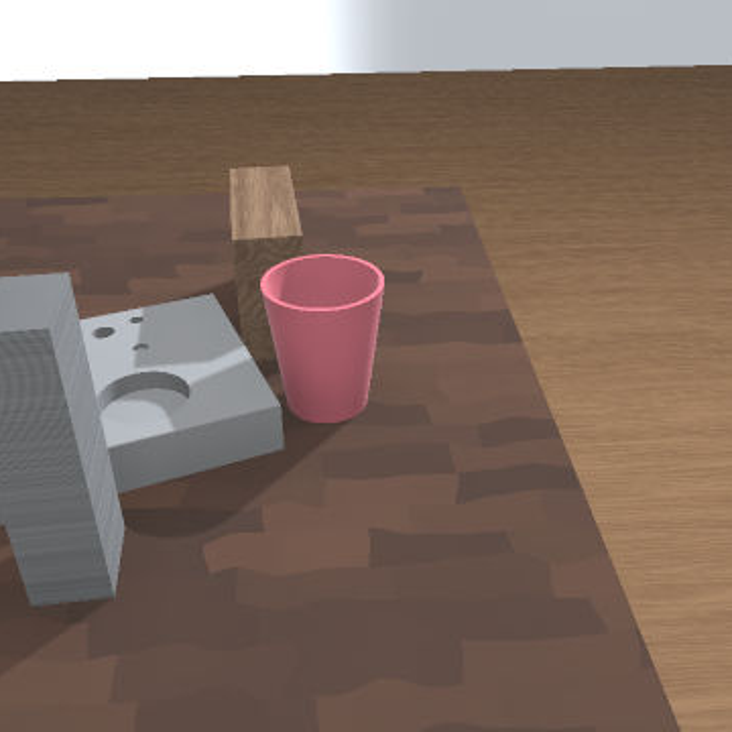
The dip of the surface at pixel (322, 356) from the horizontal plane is 82°.
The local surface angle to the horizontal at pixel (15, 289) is 0°.
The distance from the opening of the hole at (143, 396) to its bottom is 13 mm.
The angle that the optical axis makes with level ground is 33°.
